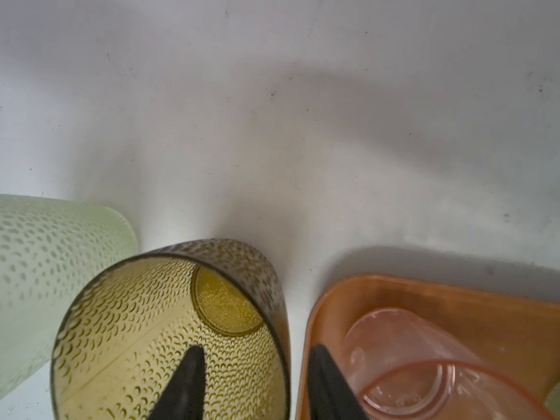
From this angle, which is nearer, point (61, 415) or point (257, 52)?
point (61, 415)

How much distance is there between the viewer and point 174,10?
0.612 feet

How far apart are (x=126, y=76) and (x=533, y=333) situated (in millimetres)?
263

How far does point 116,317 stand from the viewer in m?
0.132

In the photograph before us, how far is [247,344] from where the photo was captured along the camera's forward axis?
187 millimetres

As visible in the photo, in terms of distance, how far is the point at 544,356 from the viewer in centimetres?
18.2

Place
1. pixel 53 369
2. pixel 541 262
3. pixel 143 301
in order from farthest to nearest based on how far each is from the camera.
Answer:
1. pixel 541 262
2. pixel 143 301
3. pixel 53 369

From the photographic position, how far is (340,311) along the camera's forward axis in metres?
0.187

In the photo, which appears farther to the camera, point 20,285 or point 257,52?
point 257,52

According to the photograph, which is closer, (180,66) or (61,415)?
(61,415)

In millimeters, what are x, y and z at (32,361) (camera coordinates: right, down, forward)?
(-92, 52, 120)

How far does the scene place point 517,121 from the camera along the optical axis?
177mm

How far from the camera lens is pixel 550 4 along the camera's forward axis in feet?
0.560

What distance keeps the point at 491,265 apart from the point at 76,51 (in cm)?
27.3

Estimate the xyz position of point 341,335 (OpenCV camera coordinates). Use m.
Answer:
(0.033, 0.064, 0.190)

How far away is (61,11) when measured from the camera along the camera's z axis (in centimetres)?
19.3

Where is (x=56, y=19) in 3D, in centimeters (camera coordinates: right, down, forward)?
(-14.8, -11.8, 19.4)

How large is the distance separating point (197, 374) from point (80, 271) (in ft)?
0.295

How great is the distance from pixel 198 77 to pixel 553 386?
0.802ft

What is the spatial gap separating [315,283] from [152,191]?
111 mm

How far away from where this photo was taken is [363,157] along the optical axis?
0.605 ft

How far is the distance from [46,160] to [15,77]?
0.058 m

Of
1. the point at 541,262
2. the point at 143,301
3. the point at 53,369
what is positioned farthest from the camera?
the point at 541,262
